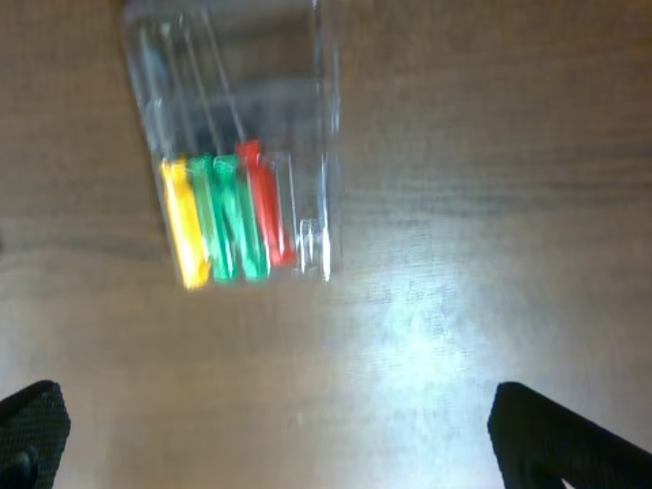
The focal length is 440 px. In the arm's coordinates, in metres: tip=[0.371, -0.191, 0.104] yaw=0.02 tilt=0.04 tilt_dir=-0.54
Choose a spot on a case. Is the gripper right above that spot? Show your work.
Case: pixel (232, 162)
Going straight down, the gripper lands at: (269, 218)
Gap right in the image ~ -0.014 m
Gap up in the image ~ 0.025 m
Image right, in the arm's axes = (cos(yaw), sin(yaw)) = (cos(0.02), sin(0.02)) = (1.000, 0.020)
Image up, in the arm's axes = (-sin(yaw), cos(yaw)) = (-0.020, 1.000)
Move = gap right * image right + gap up * image up = -0.014 * (1.000, 0.020) + 0.025 * (-0.020, 1.000) = (-0.015, 0.025) m
Target = tip + move = (0.371, -0.191) + (-0.015, 0.025) = (0.356, -0.166) m
Distance to move = sqrt((-0.015)**2 + 0.025**2) = 0.029 m
Lined up (within 0.02 m)? 0.029 >= 0.02, so no
